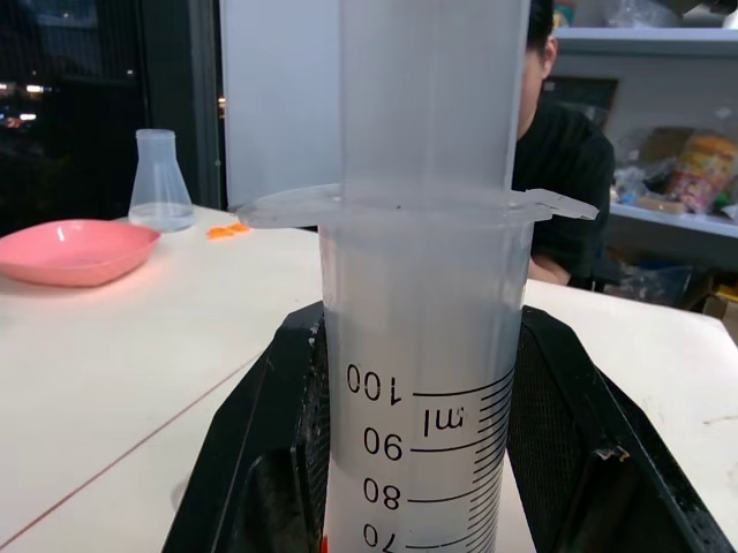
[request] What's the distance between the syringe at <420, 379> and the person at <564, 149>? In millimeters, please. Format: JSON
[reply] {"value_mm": 921}
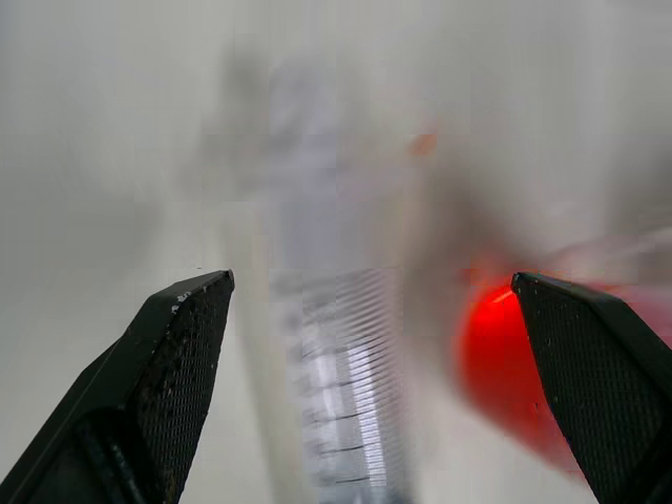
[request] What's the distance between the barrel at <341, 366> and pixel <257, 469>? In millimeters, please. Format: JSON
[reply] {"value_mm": 49}
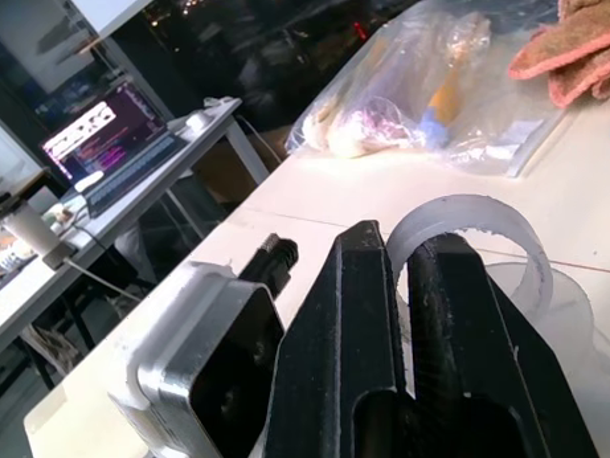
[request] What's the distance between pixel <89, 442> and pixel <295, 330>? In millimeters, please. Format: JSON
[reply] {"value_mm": 576}
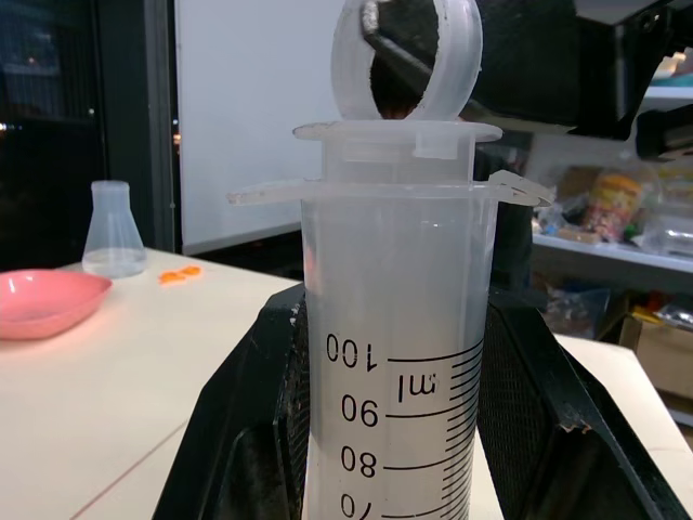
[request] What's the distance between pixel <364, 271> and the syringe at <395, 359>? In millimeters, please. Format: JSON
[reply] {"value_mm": 16}
